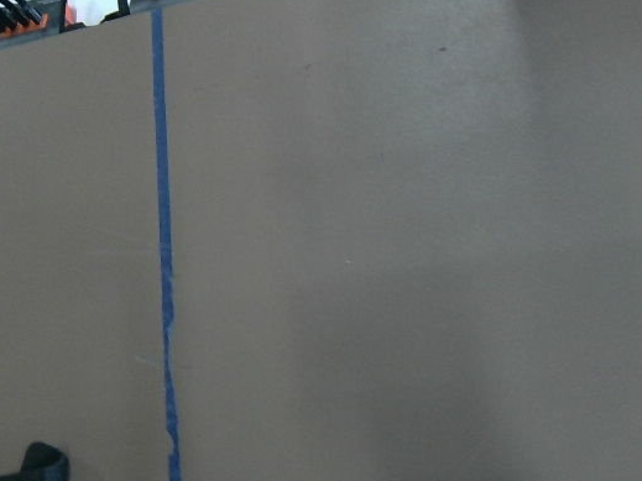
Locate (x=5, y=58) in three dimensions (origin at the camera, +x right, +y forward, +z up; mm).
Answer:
(-277, 520, 160)

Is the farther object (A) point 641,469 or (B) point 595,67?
(B) point 595,67

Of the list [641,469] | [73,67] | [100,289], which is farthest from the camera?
[73,67]

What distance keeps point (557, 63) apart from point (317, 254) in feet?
0.69

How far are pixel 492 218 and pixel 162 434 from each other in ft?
0.94

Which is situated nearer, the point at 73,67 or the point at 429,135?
the point at 429,135

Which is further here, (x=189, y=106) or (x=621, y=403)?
(x=189, y=106)

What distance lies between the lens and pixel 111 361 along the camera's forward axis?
44.5cm

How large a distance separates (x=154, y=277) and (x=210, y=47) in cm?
18.8

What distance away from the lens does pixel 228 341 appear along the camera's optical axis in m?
0.42

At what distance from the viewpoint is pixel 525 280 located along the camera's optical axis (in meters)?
0.37

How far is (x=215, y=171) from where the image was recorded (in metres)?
0.45

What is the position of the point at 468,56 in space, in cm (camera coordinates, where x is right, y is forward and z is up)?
(10.5, 40.7, 13.1)

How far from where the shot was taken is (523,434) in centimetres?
35.7

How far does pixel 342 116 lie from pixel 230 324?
174mm

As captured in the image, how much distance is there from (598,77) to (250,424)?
33.9 centimetres

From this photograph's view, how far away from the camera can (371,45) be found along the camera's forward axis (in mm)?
428

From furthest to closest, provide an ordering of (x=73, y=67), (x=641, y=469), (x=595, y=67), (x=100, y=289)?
(x=73, y=67) > (x=100, y=289) > (x=595, y=67) > (x=641, y=469)

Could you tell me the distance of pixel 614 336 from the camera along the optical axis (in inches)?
13.86

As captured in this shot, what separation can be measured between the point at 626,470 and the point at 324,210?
258 mm

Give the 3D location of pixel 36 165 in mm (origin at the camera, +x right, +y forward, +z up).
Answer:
(-239, 494, 63)

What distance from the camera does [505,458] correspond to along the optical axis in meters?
0.36

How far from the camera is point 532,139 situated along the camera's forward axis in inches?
15.18
